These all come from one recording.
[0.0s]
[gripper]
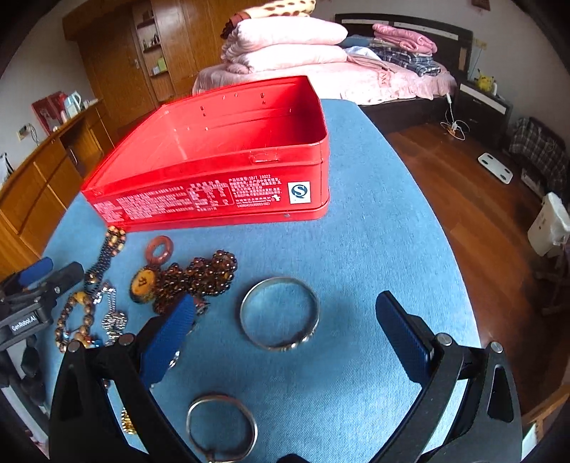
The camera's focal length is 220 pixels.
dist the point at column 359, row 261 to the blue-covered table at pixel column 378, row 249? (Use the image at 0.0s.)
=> 1.9 centimetres.
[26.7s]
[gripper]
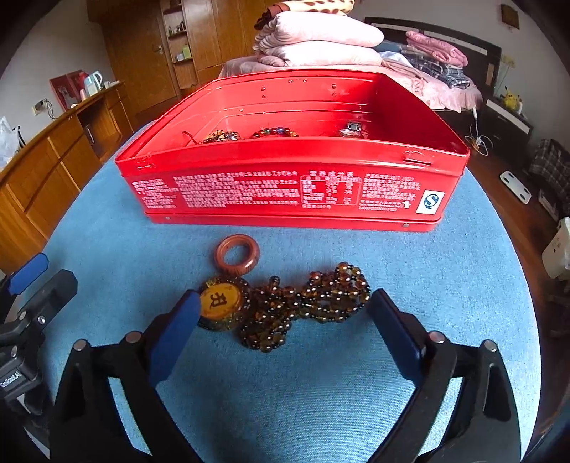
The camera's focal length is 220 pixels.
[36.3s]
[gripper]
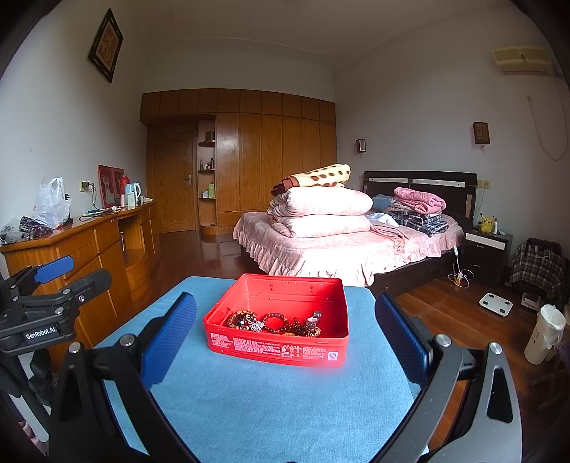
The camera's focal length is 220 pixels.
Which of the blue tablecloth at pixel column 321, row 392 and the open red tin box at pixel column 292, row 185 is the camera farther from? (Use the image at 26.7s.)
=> The open red tin box.
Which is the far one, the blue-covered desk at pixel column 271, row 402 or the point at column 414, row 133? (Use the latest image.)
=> The point at column 414, row 133.
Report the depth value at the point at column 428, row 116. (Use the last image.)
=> 202.3 centimetres.
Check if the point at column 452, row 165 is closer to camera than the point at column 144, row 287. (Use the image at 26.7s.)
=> Yes.
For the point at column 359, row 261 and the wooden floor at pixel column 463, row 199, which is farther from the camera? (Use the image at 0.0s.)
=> The wooden floor at pixel column 463, row 199.
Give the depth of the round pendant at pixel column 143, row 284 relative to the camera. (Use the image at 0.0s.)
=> 14.4 centimetres.
